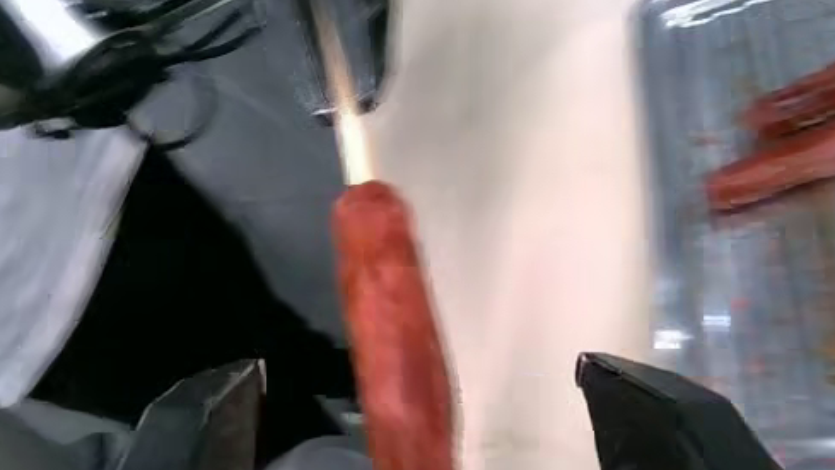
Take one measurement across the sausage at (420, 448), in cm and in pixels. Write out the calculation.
Actual size ≈ 1.3 cm
Edges: (372, 456), (453, 444)
Size in the image = √((453 - 372)² + (456 - 444)²) = 82 px
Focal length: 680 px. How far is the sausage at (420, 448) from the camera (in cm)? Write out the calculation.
Distance = focal length × actual size / size in the image = 680 × 1.3 / 82 = 10.8 cm
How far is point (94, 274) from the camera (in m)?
0.534
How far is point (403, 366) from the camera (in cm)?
11.0
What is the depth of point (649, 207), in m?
0.269
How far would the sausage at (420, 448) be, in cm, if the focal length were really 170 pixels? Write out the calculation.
Distance = focal length × actual size / size in the image = 170 × 1.3 / 82 = 2.7 cm
